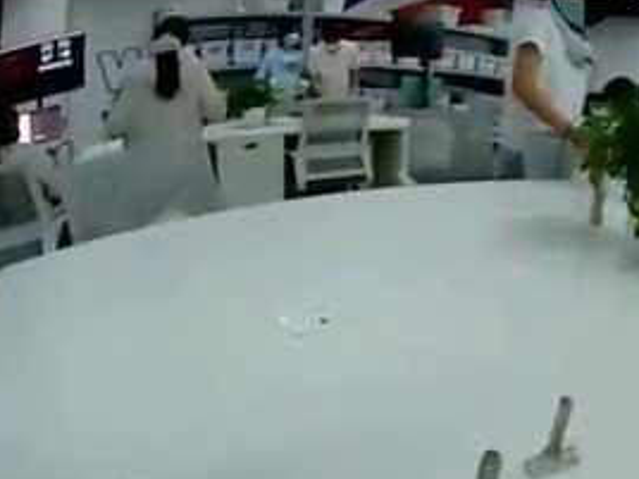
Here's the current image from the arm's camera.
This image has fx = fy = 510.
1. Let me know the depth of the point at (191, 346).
22.5 in
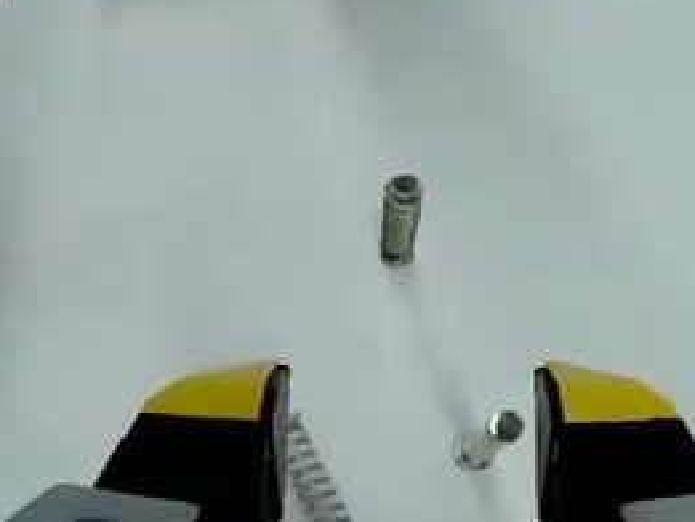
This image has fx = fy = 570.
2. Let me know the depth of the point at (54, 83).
12.9 in
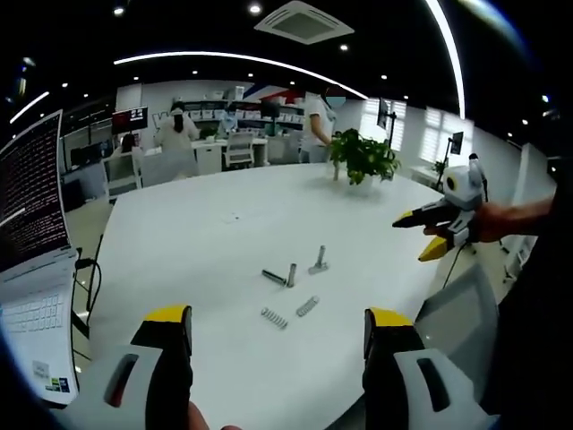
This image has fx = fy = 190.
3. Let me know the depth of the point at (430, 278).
15.8 in
